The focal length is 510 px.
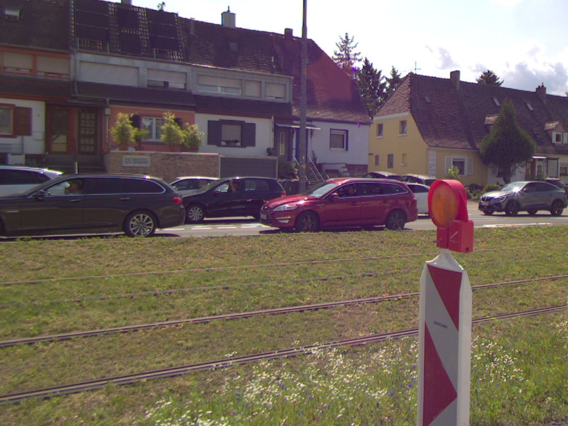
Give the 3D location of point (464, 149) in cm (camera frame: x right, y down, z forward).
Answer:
(1391, -467, 3797)

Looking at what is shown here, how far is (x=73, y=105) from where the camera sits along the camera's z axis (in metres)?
28.0

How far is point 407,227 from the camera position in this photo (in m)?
14.2

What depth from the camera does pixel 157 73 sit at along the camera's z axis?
3005cm

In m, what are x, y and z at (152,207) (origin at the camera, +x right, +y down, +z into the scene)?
(-2.99, -0.14, 12.60)

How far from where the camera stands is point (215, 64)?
3086cm

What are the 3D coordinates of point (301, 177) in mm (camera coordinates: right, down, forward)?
(935, -1729, 25982)

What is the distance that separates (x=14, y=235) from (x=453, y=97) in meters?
36.0

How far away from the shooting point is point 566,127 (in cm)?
4363

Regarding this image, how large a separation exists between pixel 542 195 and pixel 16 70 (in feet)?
86.2

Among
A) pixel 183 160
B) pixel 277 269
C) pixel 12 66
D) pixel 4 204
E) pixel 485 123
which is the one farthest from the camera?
pixel 485 123

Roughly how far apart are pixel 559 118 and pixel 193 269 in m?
46.4

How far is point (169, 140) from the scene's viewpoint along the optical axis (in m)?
25.0

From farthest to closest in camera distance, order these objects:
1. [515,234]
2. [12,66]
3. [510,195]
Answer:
[12,66] → [510,195] → [515,234]

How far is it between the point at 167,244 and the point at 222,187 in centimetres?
816

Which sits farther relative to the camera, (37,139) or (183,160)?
(37,139)

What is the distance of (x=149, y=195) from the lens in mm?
12540

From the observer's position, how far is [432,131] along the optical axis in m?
37.2

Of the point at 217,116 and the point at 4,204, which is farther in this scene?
the point at 217,116

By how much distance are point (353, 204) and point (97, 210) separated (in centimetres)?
639

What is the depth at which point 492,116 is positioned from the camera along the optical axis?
39.6 meters

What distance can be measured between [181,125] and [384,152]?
17825 millimetres

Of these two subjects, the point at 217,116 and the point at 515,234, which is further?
the point at 217,116
